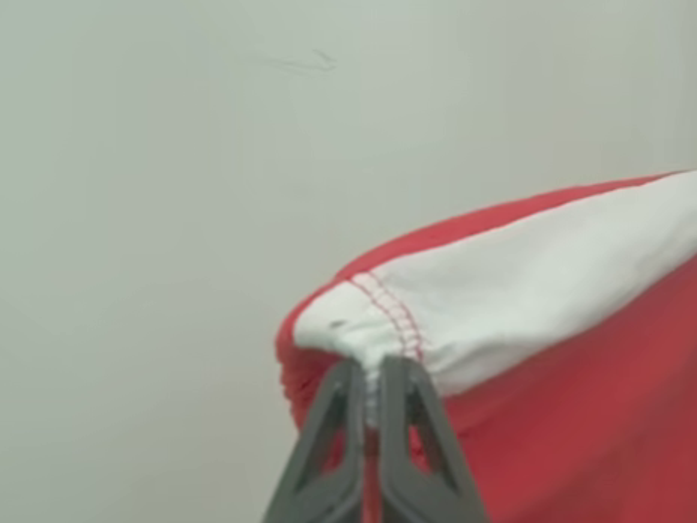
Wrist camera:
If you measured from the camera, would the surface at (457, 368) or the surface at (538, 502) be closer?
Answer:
surface at (457, 368)
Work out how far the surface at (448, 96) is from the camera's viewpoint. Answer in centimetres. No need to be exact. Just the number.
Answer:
82
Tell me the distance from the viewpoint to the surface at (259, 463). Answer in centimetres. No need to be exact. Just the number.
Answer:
68
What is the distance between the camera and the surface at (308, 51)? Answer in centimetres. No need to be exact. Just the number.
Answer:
69
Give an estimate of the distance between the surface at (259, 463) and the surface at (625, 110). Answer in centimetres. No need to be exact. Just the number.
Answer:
77
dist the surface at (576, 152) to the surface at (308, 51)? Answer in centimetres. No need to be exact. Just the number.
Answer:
48
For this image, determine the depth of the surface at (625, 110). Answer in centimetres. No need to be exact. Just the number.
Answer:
110
